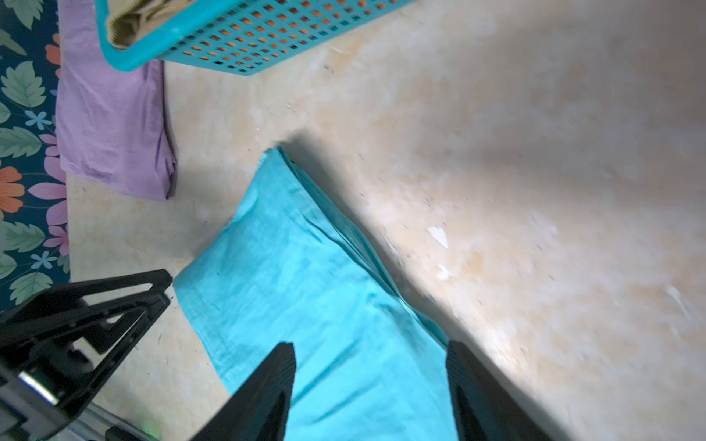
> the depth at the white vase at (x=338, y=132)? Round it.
This image doesn't seem to have a white vase in it.
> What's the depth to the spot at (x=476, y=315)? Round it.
0.19m
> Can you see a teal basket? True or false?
true
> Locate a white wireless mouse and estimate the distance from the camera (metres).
I'd need a view that shows the white wireless mouse, and this one doesn't.
